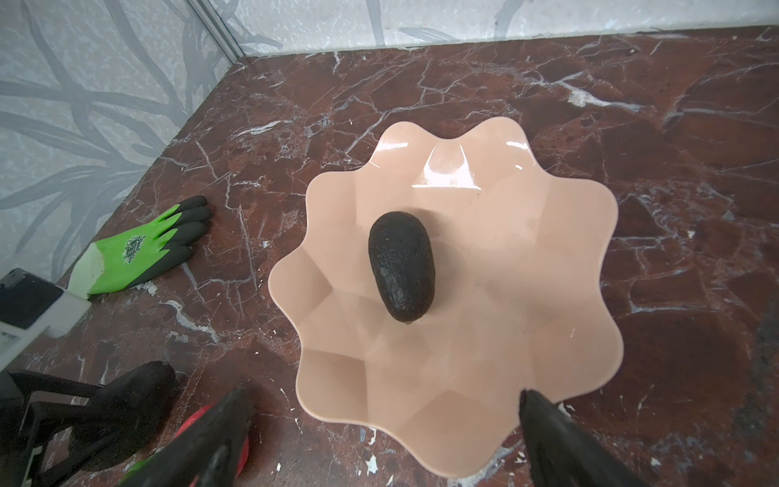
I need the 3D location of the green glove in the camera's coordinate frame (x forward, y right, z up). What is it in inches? (15.2, -13.1, -0.4)
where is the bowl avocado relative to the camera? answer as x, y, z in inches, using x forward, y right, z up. (8.5, 0.7, -0.7)
